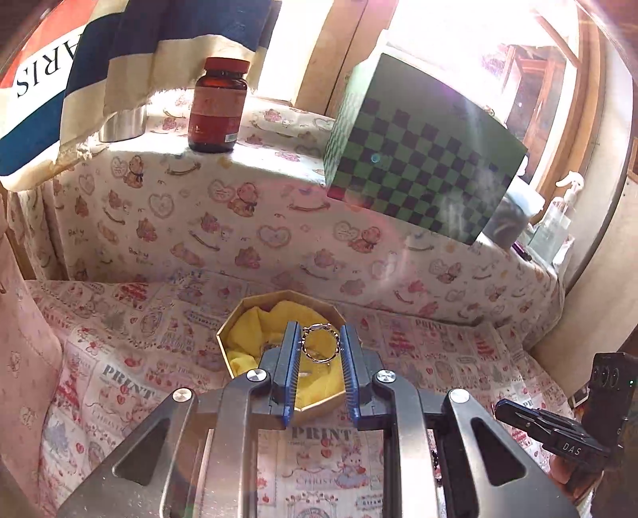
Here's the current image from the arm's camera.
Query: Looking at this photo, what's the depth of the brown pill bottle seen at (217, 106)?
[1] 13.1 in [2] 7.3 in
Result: [2]
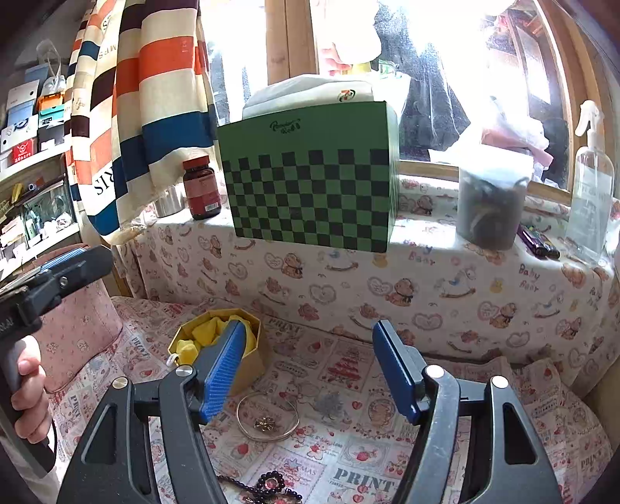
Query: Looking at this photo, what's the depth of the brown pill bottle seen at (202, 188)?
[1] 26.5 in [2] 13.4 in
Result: [2]
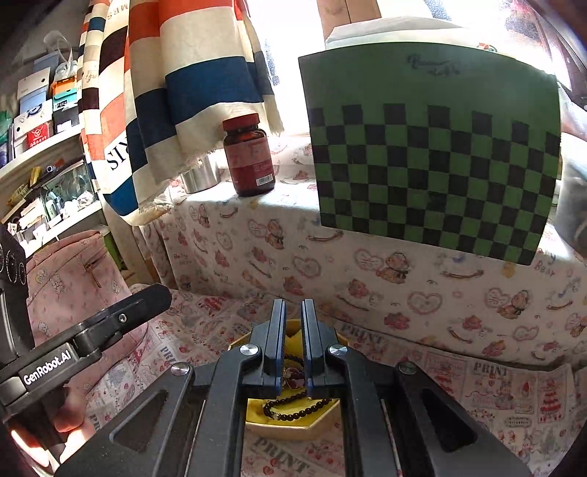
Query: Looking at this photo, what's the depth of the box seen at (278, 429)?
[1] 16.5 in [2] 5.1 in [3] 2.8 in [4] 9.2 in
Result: [2]
